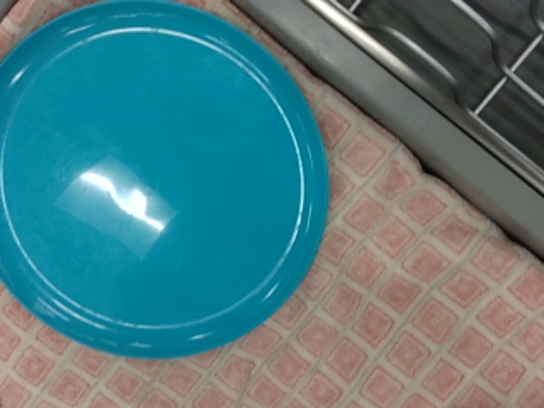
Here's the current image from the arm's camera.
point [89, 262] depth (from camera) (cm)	26.5
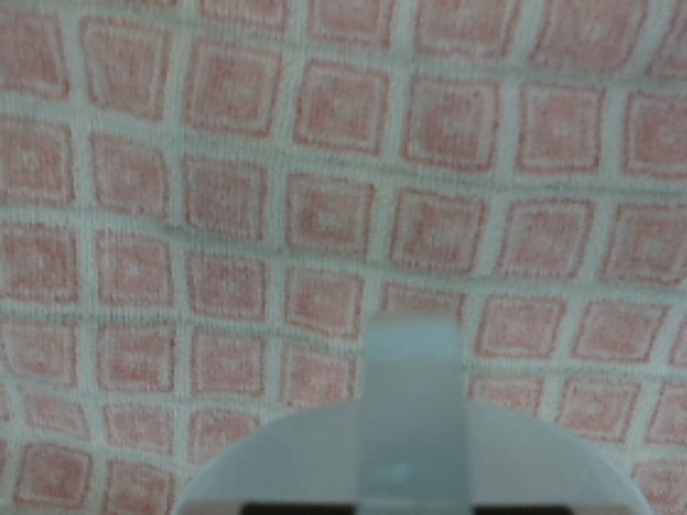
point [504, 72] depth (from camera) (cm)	14.3
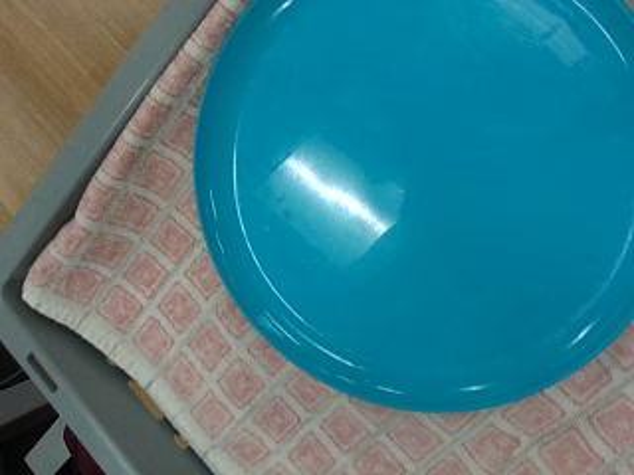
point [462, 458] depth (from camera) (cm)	24.1
